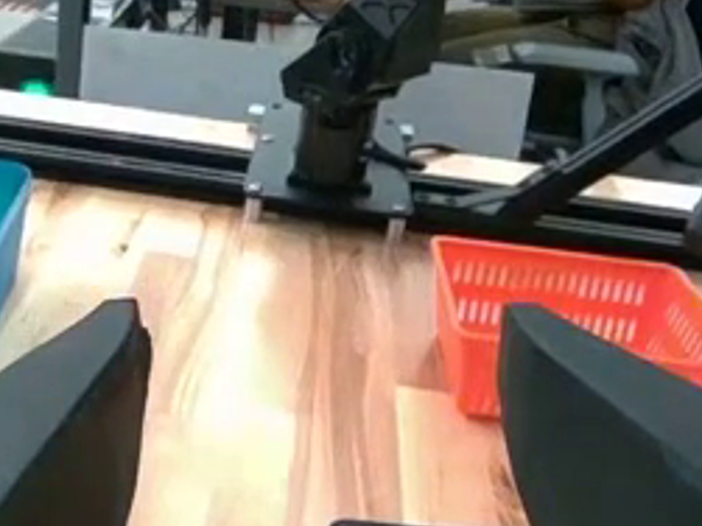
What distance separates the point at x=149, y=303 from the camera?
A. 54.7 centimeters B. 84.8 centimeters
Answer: A
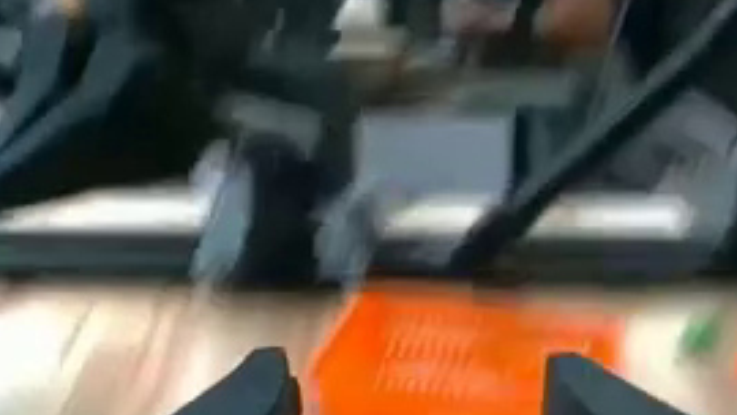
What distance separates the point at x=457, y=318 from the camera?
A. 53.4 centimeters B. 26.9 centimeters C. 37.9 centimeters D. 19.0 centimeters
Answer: A
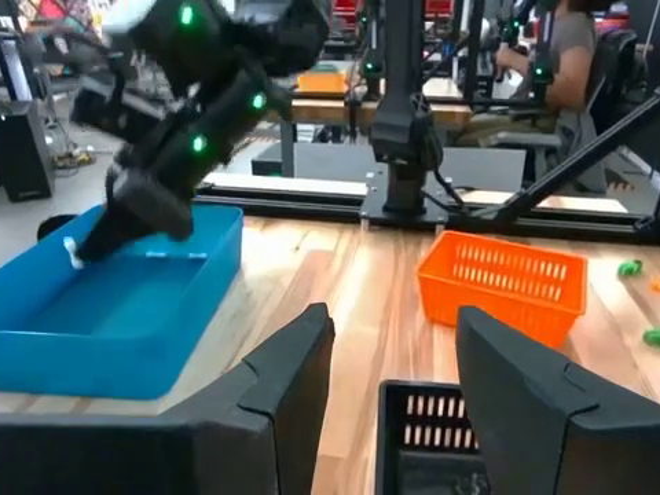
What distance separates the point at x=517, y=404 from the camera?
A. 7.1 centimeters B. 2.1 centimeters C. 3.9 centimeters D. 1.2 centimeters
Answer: A
